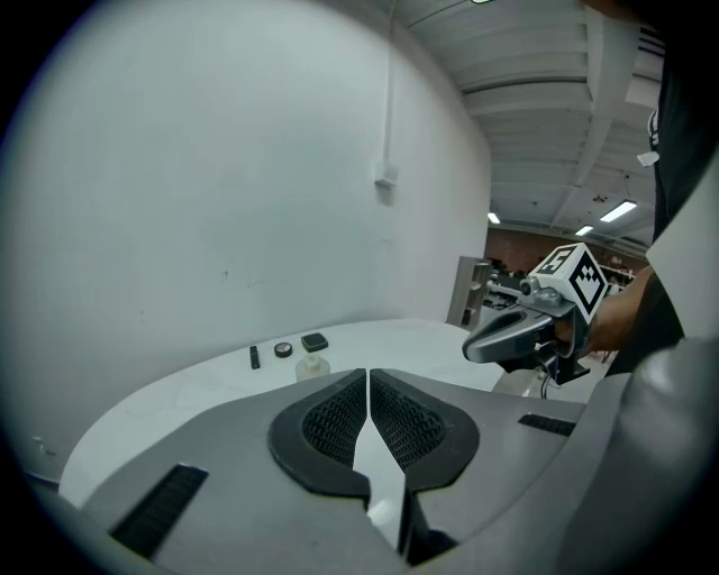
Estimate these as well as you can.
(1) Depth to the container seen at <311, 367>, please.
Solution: 11.3 in from the camera.
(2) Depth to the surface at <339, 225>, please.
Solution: 21.5 in from the camera.
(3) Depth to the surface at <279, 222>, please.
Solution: 16.7 in from the camera.
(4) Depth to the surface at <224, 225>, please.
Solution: 13.2 in from the camera.
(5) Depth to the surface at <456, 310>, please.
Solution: 55.0 in from the camera.
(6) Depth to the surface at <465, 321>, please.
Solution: 56.6 in from the camera.
